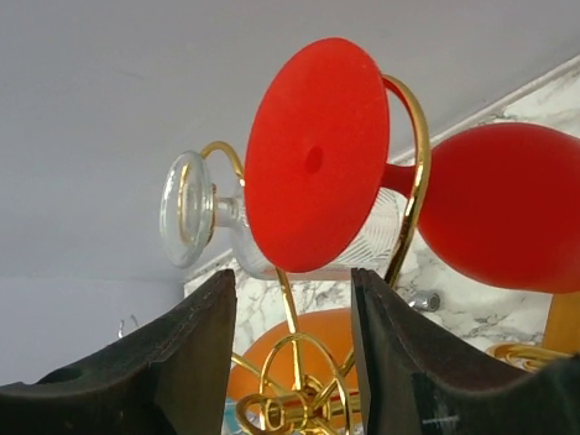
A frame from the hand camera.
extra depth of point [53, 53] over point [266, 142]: 20 centimeters.
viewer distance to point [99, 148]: 53 centimeters.
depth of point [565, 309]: 39 centimeters.
